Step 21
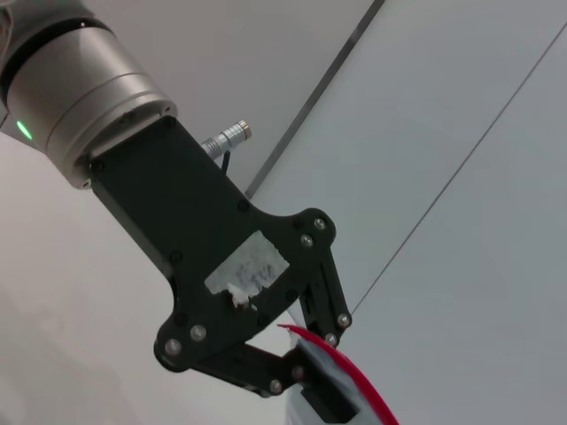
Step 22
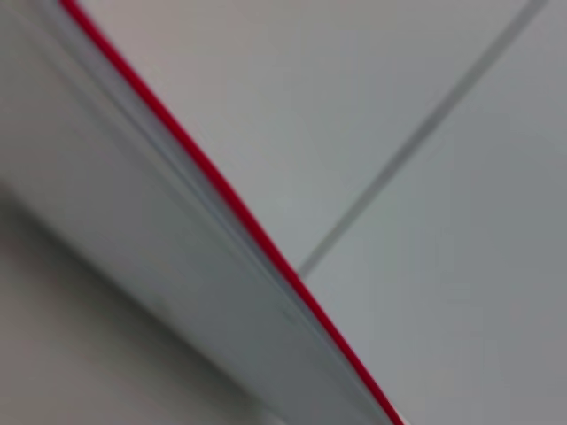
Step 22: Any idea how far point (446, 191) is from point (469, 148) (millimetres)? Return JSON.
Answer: {"answer_mm": 31}
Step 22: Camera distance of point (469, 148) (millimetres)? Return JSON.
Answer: {"answer_mm": 339}
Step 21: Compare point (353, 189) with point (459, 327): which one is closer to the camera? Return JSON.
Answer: {"answer": "point (459, 327)"}
